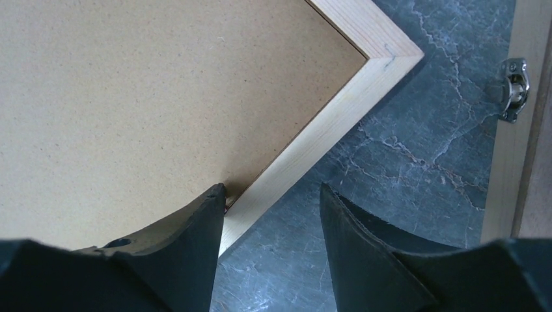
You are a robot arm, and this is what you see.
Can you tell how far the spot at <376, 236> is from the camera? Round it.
Approximately 8 cm
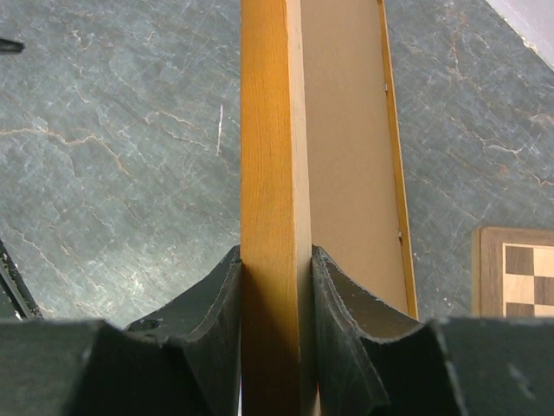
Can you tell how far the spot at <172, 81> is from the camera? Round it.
Approximately 50 cm
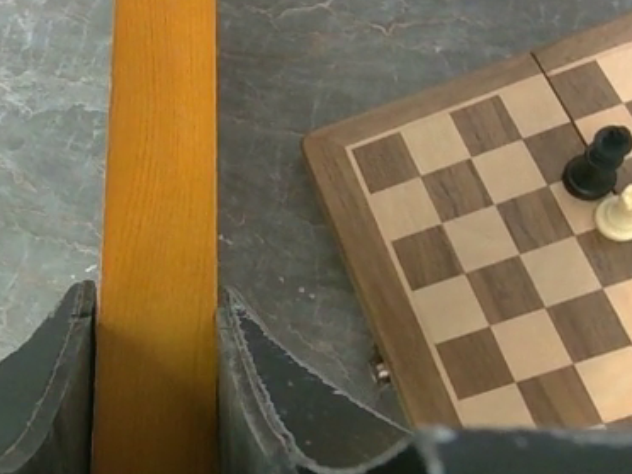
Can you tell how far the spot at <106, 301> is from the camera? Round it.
Approximately 12 cm
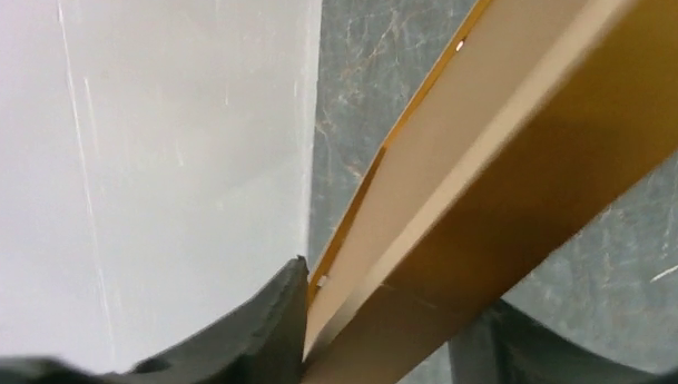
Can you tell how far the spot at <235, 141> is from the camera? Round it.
Approximately 51 cm
